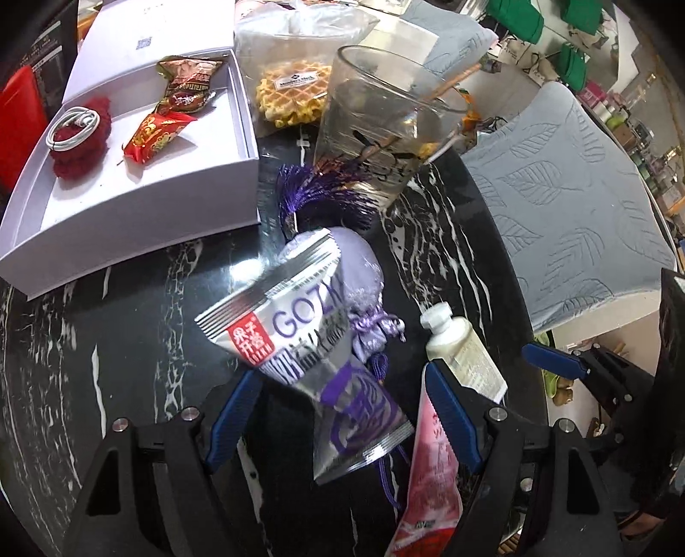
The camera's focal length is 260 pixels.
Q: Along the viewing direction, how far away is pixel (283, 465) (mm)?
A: 123 mm
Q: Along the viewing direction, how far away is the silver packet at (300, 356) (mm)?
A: 96 mm
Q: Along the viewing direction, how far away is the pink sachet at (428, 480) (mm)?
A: 125 mm
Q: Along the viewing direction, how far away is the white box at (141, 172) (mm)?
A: 159 mm
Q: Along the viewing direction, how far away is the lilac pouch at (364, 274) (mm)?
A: 141 mm
